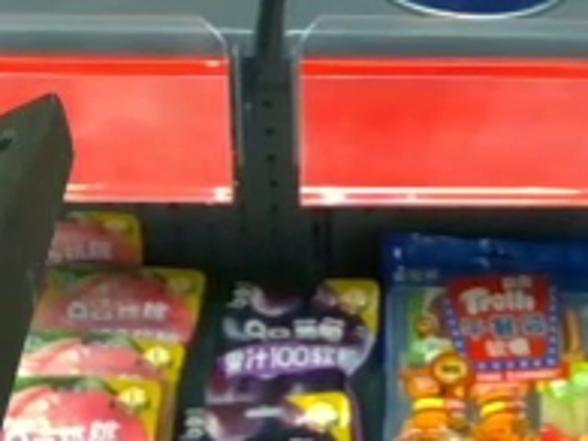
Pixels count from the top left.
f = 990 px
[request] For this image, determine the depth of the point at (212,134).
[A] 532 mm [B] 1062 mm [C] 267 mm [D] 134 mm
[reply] [C] 267 mm
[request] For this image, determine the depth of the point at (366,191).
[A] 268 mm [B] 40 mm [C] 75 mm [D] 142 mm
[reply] [A] 268 mm
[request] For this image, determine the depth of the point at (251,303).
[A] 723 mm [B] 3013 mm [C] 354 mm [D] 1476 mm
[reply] [A] 723 mm
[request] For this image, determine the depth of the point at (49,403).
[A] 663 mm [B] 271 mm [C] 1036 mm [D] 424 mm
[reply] [A] 663 mm
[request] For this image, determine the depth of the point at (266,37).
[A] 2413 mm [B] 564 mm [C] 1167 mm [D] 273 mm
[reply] [D] 273 mm
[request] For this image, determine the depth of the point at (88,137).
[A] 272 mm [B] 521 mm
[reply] [A] 272 mm
